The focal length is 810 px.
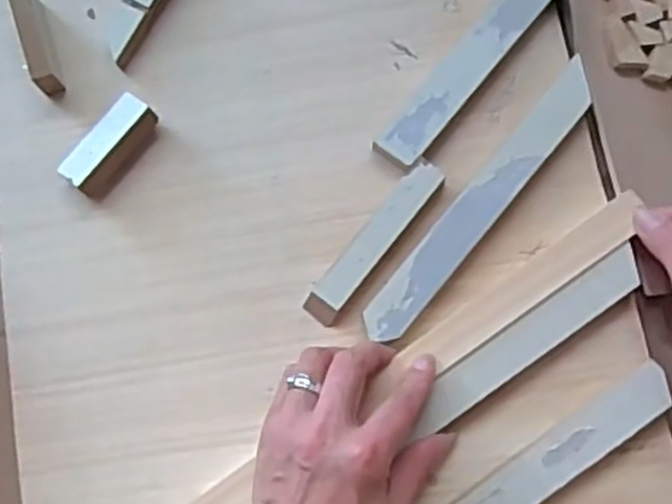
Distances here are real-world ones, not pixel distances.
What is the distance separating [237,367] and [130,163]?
0.535 feet

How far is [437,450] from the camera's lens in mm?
516

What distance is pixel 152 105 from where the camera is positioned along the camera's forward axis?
0.581 meters

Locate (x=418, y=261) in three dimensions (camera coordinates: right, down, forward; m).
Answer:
(0.054, 0.006, 0.542)

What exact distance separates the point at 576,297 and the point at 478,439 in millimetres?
113

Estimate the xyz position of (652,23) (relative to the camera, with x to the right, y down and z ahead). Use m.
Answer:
(0.235, -0.171, 0.611)

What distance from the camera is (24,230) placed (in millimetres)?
567

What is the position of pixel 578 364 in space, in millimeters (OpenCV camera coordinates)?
(160, 74, 541)

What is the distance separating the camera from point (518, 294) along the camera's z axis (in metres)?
0.540

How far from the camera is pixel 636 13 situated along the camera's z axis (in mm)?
608

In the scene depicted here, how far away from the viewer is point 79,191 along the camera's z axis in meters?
0.562

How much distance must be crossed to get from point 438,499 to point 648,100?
325 mm

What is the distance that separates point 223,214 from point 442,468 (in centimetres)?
22.8

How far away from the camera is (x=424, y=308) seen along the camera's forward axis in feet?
1.765

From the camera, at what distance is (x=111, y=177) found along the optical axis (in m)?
0.564

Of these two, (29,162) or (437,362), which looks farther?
(29,162)

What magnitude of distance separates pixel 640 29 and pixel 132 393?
45.0cm

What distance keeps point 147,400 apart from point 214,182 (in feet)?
0.522

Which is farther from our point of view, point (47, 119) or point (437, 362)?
point (47, 119)

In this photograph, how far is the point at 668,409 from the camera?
1.702ft
